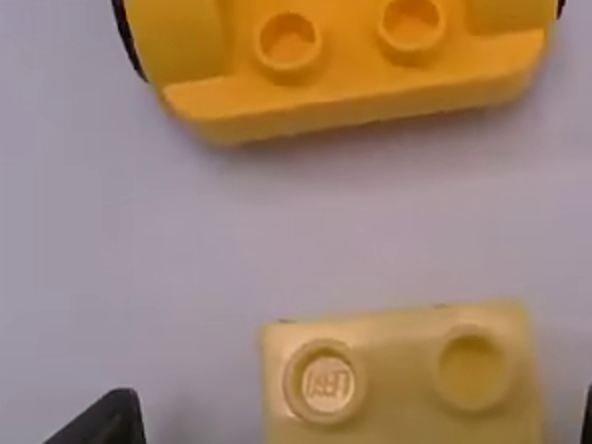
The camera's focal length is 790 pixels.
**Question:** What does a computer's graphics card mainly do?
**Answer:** Renders images for display

**Question:** How far is point x=59, y=209 from me, looking through this camera? (Unit: cm) Tell me briefly.
**Answer:** Roughly 13 cm from the viewpoint.

**Question:** Which of these two is further from the camera: the pale block at x=403, y=425, point x=439, y=241? Answer in a sentence.
**Answer:** Point x=439, y=241 sits farther back.

**Question:** depth of point x=479, y=419
(Unit: cm) Tell me briefly.
**Answer:** Depth: 9 cm.

**Question:** For this image, determine the depth of point x=521, y=9. (Unit: cm) Tell me briefly.
**Answer:** About 10 cm from the camera.

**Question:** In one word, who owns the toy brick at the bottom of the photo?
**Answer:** Can't tell; the photo doesn't show who owns it.

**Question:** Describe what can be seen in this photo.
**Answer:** Two plastic toy building pieces with round studs sit on a plain, pale surface. A bright orange-yellow piece is partly cut off at the top, and a tan brick is at the bottom. Dark gripper tips show near the lower corners.

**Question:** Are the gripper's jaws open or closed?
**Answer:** Open

